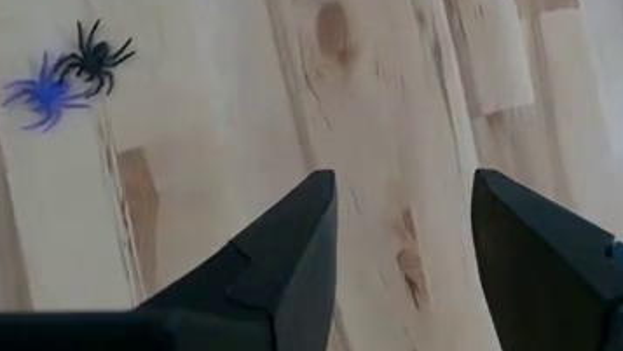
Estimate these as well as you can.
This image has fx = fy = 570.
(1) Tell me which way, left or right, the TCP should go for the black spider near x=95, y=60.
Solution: left
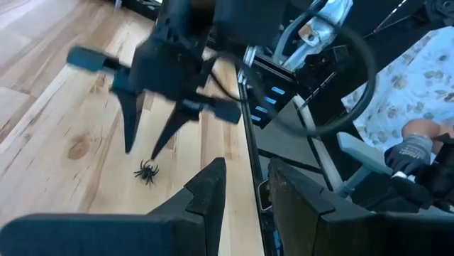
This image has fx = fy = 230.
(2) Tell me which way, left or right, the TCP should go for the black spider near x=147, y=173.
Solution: left
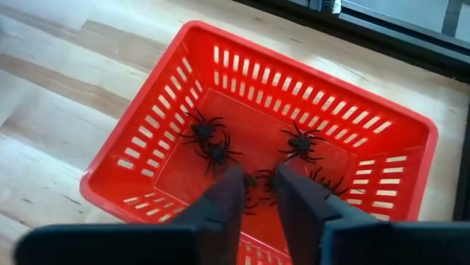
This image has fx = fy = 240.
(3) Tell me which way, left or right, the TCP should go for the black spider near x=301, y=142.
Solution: right
